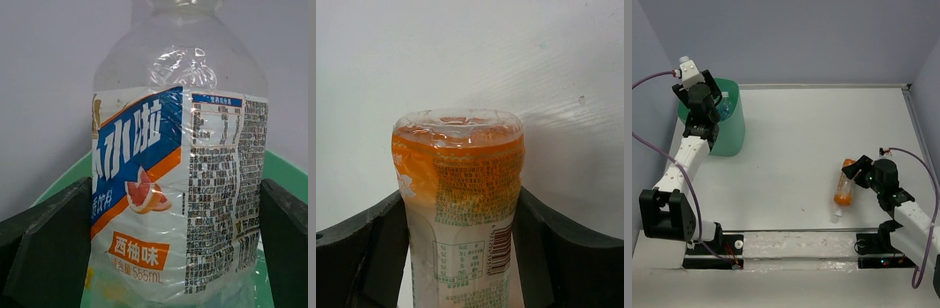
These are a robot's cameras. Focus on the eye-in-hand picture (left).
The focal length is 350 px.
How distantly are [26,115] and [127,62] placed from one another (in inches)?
13.14

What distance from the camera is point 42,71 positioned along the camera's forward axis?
1.366ft

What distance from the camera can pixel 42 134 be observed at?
47.7 cm

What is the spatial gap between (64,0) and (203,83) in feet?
1.085

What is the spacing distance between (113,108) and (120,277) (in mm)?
62

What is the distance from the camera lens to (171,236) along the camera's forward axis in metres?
0.120

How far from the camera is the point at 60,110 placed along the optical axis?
488 millimetres

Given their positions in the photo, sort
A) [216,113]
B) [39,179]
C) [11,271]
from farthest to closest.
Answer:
[39,179] > [216,113] > [11,271]

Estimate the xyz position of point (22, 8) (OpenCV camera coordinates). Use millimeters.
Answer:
(-127, -142, 348)

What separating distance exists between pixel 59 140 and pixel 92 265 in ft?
1.328

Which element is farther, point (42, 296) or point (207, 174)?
point (207, 174)

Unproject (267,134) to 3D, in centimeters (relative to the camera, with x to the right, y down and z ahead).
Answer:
(18.8, -3.2, 55.2)

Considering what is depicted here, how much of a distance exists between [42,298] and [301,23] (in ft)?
1.377

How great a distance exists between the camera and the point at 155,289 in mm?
122

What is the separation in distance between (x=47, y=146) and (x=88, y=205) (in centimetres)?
38.4

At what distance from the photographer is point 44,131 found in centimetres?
47.7

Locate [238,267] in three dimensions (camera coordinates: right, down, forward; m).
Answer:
(0.034, 0.046, 0.136)

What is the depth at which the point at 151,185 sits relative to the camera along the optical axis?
120 mm

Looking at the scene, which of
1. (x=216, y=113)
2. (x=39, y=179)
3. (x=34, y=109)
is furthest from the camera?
(x=39, y=179)

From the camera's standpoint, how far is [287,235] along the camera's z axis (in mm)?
103

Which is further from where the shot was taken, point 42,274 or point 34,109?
point 34,109

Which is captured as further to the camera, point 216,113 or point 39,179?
point 39,179

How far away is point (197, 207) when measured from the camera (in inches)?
4.73
